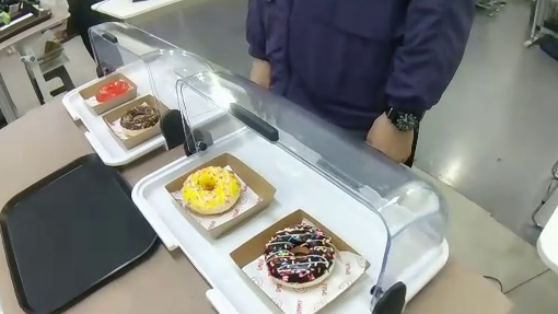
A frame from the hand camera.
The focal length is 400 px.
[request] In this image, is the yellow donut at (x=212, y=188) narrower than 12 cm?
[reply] Yes
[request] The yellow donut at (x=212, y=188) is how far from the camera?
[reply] 64.4 cm
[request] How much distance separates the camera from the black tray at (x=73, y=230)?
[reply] 64.3 cm
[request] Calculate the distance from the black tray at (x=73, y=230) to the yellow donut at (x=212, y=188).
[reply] 26.2 cm
